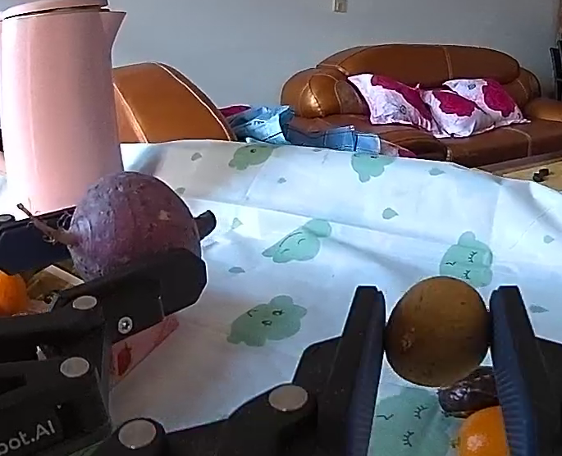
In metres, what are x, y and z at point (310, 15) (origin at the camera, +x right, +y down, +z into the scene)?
(0.130, -1.253, 2.817)

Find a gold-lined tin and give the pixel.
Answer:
(143,345)

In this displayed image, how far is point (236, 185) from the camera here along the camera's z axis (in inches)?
20.31

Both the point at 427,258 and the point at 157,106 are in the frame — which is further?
the point at 157,106

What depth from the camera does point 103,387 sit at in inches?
4.35

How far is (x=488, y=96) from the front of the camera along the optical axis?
2855 millimetres

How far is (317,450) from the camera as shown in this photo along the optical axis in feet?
0.242

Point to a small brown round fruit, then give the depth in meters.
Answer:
(437, 330), 0.108 meters

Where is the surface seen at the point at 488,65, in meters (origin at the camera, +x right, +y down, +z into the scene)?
(1.430, -1.150, 3.193)

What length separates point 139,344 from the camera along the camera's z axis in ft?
0.989

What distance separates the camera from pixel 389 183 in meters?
0.453

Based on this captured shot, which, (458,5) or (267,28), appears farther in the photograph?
(458,5)

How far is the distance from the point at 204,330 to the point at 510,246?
0.247 m

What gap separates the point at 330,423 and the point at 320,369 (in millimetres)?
16

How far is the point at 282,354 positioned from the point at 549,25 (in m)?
4.556

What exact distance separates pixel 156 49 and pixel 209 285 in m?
2.393

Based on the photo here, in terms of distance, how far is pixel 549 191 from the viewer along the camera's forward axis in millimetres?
393

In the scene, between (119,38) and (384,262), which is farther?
(119,38)

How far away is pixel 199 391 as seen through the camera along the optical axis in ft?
0.895
